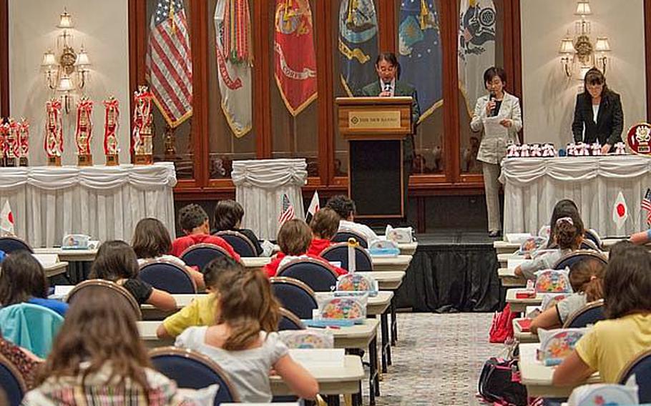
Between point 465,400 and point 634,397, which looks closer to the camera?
point 634,397

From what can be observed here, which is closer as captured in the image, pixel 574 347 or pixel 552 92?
pixel 574 347

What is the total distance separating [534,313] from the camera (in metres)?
8.12

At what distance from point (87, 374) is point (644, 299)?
258cm

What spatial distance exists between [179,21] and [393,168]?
511cm

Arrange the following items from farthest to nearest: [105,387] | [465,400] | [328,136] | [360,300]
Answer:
[328,136], [465,400], [360,300], [105,387]

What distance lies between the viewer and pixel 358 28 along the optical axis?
2063cm

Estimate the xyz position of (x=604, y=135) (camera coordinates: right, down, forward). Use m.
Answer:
(2.66, -0.64, 17.91)

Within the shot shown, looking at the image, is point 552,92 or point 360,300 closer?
point 360,300

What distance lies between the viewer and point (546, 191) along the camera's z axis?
1666cm

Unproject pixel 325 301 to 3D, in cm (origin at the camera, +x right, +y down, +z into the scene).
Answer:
(0, 43, 820)

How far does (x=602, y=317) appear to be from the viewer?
7.19m

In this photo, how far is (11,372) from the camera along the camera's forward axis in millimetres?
5525

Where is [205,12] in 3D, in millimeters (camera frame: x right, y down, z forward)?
(-1336, -2126, 20950)

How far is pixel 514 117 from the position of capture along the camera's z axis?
18.3 metres

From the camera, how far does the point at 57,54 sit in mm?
21167

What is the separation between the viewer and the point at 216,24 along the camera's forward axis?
2080 centimetres

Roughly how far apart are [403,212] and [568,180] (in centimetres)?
149

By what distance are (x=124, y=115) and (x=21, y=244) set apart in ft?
26.9

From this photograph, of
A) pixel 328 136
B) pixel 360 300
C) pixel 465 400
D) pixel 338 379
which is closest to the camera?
pixel 338 379

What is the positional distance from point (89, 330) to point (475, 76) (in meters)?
16.1

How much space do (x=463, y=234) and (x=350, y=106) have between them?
2.67m

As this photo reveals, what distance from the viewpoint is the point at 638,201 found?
53.6 ft
